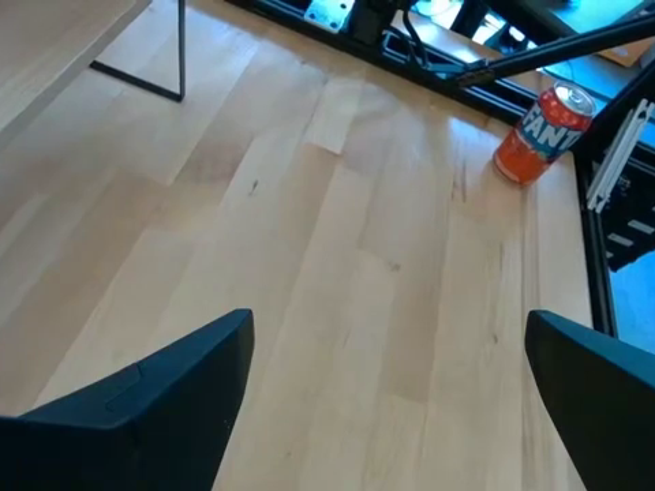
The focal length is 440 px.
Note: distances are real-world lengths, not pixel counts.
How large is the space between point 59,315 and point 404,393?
0.921 feet

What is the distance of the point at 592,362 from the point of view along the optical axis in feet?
0.251

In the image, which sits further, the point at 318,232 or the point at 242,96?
the point at 242,96

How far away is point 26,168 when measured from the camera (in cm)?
39.4

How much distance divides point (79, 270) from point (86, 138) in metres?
0.142

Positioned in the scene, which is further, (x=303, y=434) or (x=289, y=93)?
(x=289, y=93)

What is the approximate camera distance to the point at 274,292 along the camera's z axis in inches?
15.53

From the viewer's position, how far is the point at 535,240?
0.521 m

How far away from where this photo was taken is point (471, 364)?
0.409 meters

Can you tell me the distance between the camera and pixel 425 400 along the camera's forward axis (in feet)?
1.243

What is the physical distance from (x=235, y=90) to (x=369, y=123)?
0.534 feet

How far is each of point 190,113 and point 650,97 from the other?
570mm

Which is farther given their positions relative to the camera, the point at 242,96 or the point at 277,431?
the point at 242,96

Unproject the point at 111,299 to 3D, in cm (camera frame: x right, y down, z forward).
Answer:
(-17.0, 4.3, 35.4)

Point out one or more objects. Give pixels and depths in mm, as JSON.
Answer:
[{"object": "orange can", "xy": [545, 132], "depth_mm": 491}]

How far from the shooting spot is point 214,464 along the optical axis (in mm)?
87

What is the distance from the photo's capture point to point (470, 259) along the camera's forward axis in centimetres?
47.7

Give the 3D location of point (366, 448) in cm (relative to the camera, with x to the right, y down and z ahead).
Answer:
(3.1, 16.0, 34.5)
